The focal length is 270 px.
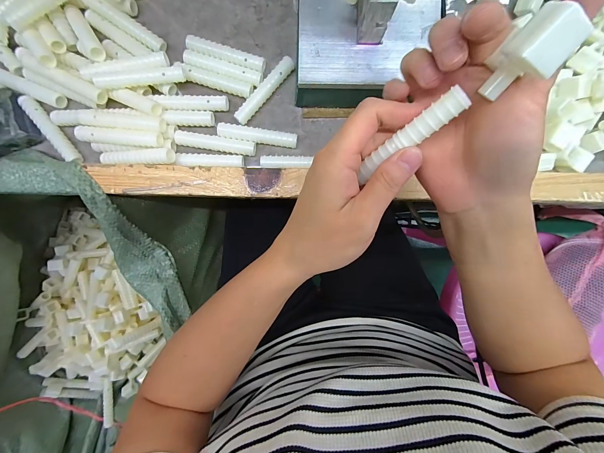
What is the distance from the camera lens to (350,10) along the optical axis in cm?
23.2

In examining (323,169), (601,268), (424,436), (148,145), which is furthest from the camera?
(601,268)

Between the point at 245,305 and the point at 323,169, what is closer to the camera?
the point at 323,169

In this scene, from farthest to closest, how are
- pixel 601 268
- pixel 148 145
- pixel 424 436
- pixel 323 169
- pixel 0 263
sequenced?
pixel 601 268 > pixel 0 263 > pixel 148 145 > pixel 424 436 > pixel 323 169

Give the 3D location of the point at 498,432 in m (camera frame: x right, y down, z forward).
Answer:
(0.136, 0.143, 0.190)

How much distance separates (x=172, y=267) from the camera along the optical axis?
368 millimetres

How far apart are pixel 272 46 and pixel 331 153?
19.2cm

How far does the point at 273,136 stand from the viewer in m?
0.272

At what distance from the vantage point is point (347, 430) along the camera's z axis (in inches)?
8.14

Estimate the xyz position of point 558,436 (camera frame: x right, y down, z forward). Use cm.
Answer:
(16.8, 13.8, 18.0)

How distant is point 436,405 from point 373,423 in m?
0.050

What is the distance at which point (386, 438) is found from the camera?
7.84 inches

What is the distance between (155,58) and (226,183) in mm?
135

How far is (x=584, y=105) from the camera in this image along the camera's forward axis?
252 mm

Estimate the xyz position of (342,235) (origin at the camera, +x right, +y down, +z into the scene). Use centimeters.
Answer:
(2.5, 0.6, 16.9)

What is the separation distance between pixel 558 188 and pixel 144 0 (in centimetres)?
45.1

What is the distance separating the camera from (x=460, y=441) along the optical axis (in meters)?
0.186

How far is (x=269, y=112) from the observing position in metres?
0.285

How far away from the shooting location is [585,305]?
434 millimetres

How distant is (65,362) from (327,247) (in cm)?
53.9

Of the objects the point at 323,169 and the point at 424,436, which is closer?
the point at 323,169

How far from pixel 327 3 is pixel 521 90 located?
0.178m

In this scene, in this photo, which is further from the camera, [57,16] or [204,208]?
[204,208]
